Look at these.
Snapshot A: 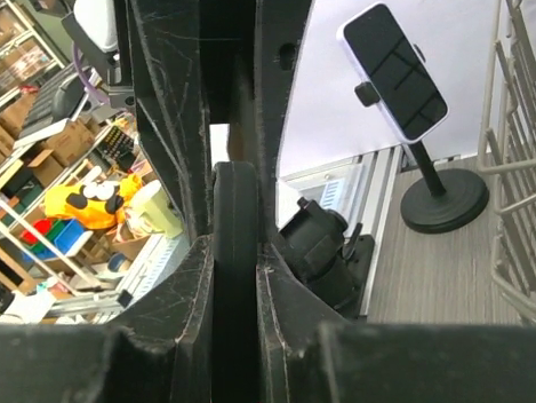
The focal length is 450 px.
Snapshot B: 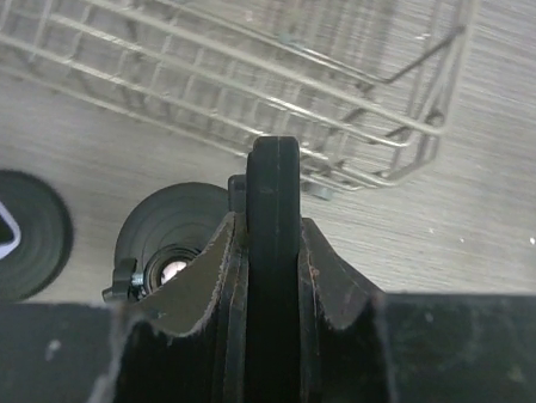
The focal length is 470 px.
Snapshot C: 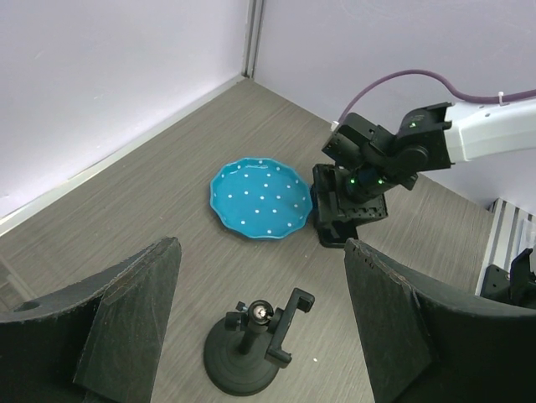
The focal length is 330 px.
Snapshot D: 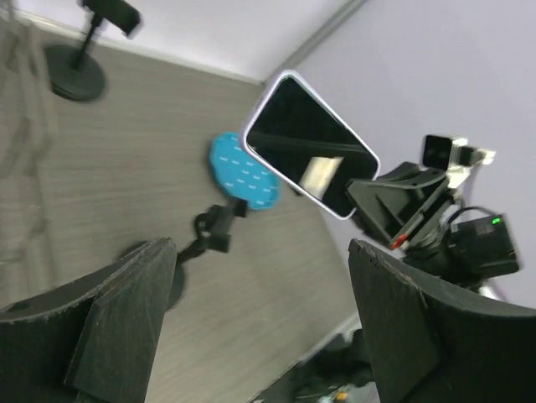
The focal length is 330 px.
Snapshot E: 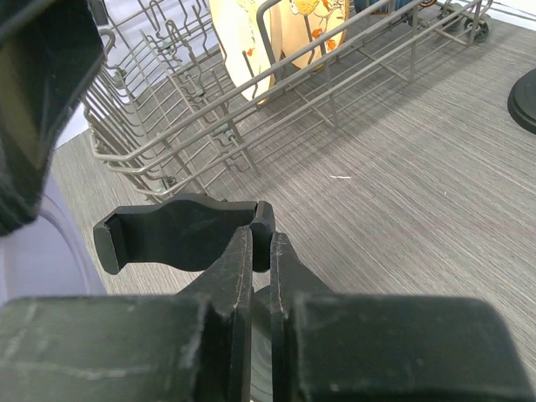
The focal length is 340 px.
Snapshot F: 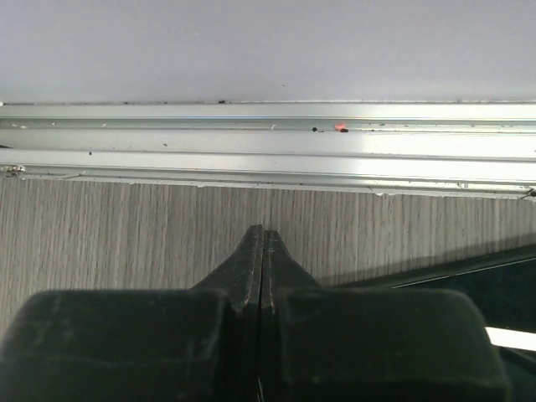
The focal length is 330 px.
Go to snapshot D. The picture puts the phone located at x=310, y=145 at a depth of 28.7 cm.
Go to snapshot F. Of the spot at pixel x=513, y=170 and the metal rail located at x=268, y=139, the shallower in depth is the spot at pixel x=513, y=170.
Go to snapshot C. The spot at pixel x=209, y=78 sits 83.3 cm from the camera.
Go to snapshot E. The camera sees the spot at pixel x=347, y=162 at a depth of 41.1 cm.
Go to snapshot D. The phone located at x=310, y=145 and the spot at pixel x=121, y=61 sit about 53.7 cm from each other.
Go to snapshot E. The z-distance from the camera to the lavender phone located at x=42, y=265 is 8.3 cm.
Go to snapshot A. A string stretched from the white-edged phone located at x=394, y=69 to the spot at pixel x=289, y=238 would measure 21.6 cm.
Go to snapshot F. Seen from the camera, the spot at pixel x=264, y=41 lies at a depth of 14.2 cm.
